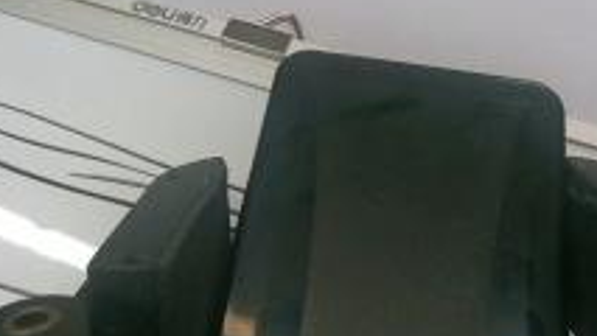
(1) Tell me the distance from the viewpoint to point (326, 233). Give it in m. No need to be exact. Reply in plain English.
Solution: Looking through the camera, point (326, 233) is about 0.08 metres away.
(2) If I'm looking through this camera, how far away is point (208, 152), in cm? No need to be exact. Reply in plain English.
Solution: Point (208, 152) lies at roughly 16 centimetres from the camera.
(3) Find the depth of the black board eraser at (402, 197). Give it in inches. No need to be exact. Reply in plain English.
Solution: The black board eraser at (402, 197) appears at a camera distance of 3 inches.
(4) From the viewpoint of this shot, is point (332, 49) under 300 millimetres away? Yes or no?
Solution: Yes
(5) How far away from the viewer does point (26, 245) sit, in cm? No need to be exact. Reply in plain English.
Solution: In camera coordinates, point (26, 245) has a depth of 15 centimetres.
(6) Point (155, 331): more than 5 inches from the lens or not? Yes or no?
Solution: No
